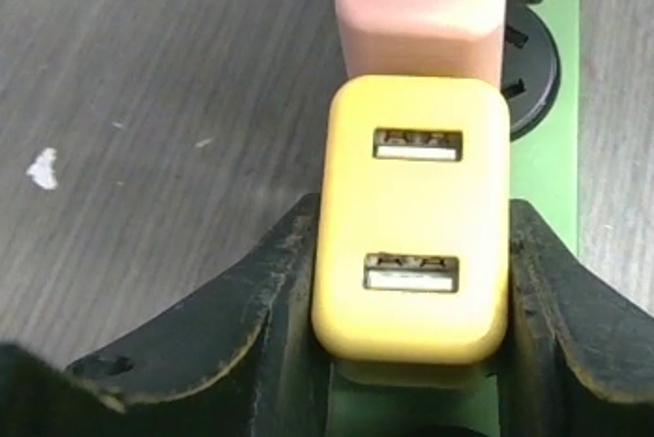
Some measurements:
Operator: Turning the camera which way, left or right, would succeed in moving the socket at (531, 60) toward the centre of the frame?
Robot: Right
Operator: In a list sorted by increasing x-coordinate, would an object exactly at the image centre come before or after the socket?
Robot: Before
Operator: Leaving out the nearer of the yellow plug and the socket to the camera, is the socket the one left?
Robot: Yes
